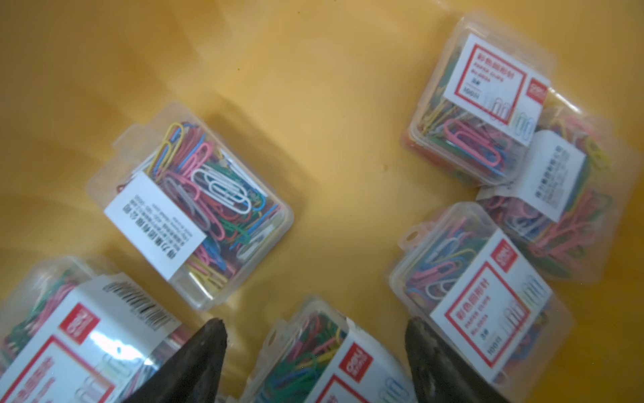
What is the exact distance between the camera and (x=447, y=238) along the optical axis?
100 mm

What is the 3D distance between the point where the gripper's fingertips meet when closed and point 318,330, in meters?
0.010

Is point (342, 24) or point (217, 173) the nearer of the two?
point (217, 173)

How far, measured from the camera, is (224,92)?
117mm

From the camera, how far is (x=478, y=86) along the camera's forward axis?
0.104m

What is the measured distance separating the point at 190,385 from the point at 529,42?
0.657 feet

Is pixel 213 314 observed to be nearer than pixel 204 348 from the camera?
No

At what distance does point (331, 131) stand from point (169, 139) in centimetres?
7.4

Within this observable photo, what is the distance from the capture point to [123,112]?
109 millimetres

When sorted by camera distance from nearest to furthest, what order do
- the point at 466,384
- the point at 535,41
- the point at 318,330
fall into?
the point at 466,384, the point at 318,330, the point at 535,41

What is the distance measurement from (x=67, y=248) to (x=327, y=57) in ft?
0.508

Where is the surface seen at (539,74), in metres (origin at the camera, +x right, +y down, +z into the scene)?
(0.109, -0.057, 0.109)

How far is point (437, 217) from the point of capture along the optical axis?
0.391ft

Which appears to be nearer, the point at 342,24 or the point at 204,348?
the point at 204,348

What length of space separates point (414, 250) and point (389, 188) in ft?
0.103

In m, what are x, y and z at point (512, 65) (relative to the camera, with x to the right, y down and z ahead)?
(0.095, -0.061, 0.108)

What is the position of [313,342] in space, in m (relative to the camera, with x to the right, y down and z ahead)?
(0.000, 0.050, 0.086)

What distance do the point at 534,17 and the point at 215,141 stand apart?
0.551 feet

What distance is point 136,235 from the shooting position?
8.3 cm

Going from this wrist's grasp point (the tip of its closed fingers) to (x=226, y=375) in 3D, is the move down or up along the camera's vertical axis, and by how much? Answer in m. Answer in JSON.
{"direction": "down", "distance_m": 0.024}

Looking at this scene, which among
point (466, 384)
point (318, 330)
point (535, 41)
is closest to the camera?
point (466, 384)

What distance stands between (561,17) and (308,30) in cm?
12.6

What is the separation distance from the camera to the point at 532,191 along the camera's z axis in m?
0.102

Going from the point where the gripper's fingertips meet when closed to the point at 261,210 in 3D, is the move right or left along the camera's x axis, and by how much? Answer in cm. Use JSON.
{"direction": "left", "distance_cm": 2.3}

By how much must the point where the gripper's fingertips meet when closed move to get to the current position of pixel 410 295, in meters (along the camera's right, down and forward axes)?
(0.041, -0.012, 0.003)

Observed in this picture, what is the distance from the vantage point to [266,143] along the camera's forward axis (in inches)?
4.57

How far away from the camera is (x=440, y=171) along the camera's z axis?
0.400 ft
